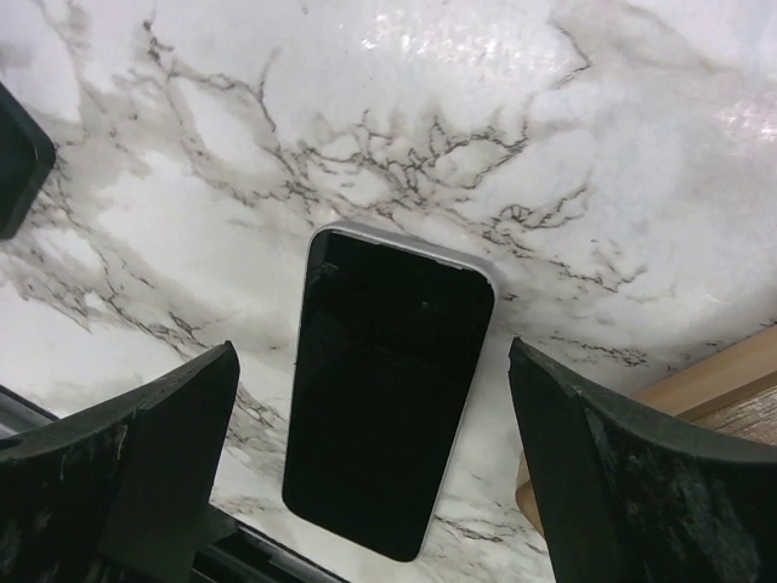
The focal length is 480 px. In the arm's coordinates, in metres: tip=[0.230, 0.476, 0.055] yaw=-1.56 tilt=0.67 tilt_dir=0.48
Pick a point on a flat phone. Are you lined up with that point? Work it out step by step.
Flat phone: at (389, 419)
Where the gripper would land if it went straight down: (399, 328)
Offset right in the picture ≈ -0.005 m
Offset up in the picture ≈ -0.040 m
Picture right, in the arm's axes = (cos(yaw), sin(yaw)) = (cos(-1.56), sin(-1.56)) = (0.011, -1.000)
Picture up, in the arm's axes = (-sin(yaw), cos(yaw)) = (1.000, 0.011)
Move = offset right × picture right + offset up × picture up = -0.005 × (0.011, -1.000) + (-0.040) × (1.000, 0.011) = (-0.040, 0.005) m
New position = tip + move = (0.230, 0.476) + (-0.040, 0.005) = (0.190, 0.481) m
Distance to move = √((-0.040)² + 0.005²) = 0.040 m
Lined up (within 0.02 m)? 0.040 ≥ 0.02, so no
